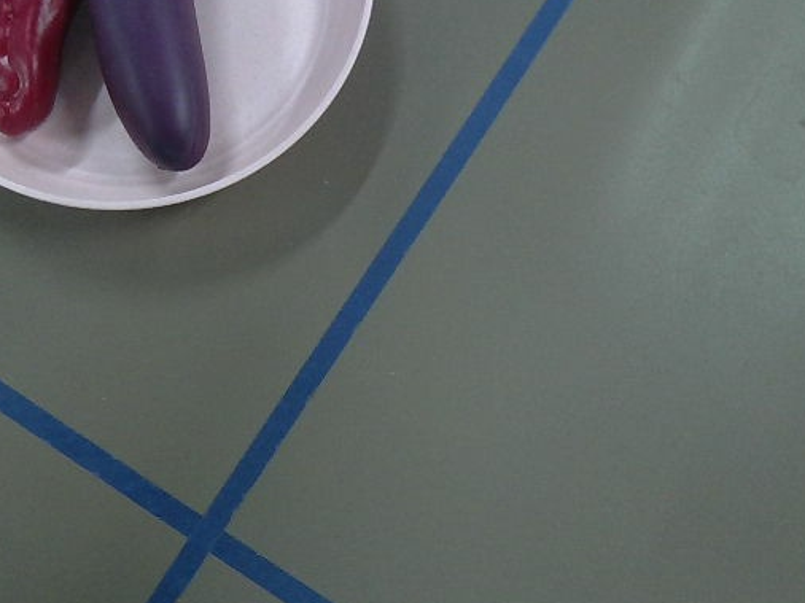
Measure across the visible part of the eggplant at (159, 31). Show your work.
Physical size: about 3.7 cm
Endpoints: (96, 41), (197, 26)
Apparent size = sqrt((197 - 96)^2 + (41 - 26)^2) = 102 px
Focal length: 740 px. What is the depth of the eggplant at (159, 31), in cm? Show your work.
Depth = focal length * physical size / apparent size = 740 * 3.7 / 102 = 26.8 cm
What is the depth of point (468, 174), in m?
0.309
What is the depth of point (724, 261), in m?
0.309
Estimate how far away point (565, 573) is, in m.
0.293
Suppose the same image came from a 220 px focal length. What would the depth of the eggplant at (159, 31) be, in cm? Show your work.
Depth = focal length * physical size / apparent size = 220 * 3.7 / 102 = 8.0 cm
